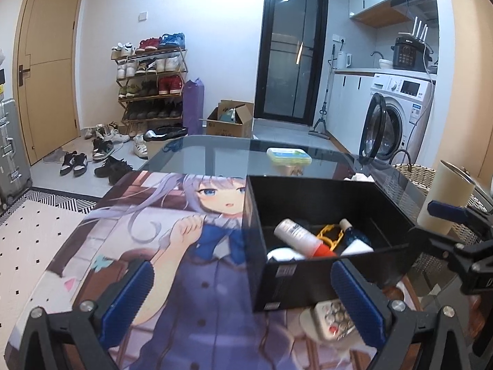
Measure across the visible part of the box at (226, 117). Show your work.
True size ≈ 39.1 cm
Endpoints: (208, 116), (253, 120)
Size in the image = sqrt((253 - 208)^2 + (120 - 116)^2) = 45 px
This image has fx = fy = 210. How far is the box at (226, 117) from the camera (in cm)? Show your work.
Depth = focal length * true size / size in the image = 210 * 39.1 / 45 = 182.5 cm
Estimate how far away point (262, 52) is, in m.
2.110
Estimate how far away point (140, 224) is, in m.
0.248
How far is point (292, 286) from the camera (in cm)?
14.6
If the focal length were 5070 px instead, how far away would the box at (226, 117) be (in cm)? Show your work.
Depth = focal length * true size / size in the image = 5070 * 39.1 / 45 = 4405.3 cm
